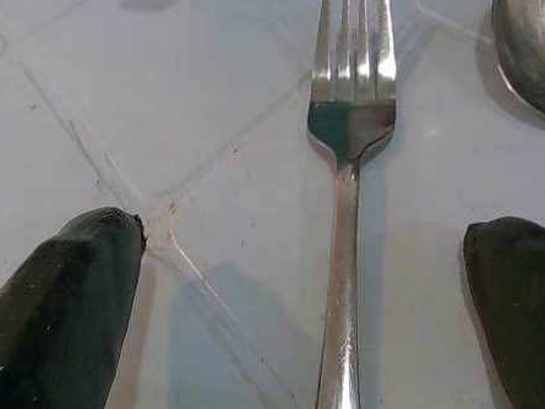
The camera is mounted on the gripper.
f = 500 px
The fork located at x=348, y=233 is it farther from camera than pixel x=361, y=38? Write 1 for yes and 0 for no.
0
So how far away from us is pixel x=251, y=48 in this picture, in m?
Close to 0.147m.
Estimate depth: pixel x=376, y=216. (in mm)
About 113mm.
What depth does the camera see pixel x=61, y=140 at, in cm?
The depth is 13.7cm.
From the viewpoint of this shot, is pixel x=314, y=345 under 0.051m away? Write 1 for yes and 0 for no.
0
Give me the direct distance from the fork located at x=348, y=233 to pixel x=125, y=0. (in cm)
Close to 12.2cm.
